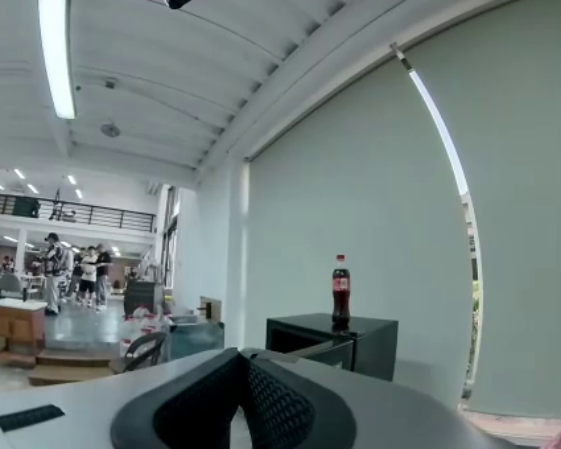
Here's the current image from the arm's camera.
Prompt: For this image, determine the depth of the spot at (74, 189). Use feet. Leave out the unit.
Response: 12.4

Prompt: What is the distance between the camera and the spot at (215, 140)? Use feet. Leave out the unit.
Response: 7.9

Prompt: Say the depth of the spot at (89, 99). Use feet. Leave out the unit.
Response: 4.5

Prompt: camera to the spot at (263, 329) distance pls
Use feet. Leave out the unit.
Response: 5.1

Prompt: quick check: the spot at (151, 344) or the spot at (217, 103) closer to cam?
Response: spot at (151, 344)

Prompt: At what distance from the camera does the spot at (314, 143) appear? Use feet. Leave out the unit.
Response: 5.0

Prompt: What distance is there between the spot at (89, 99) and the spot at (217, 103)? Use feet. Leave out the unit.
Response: 4.6

